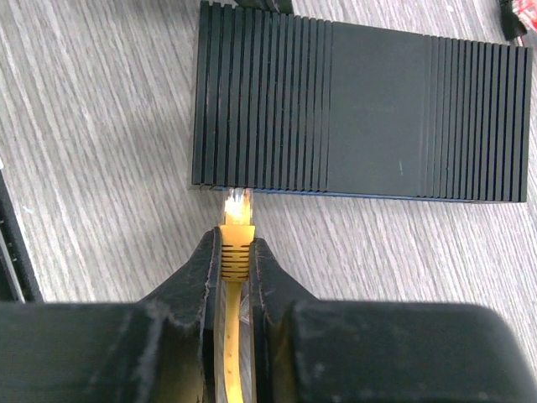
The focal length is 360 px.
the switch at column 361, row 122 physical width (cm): 6.4
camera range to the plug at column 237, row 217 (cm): 13.3
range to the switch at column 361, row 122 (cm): 13.6
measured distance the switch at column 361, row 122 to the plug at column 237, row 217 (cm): 5.8
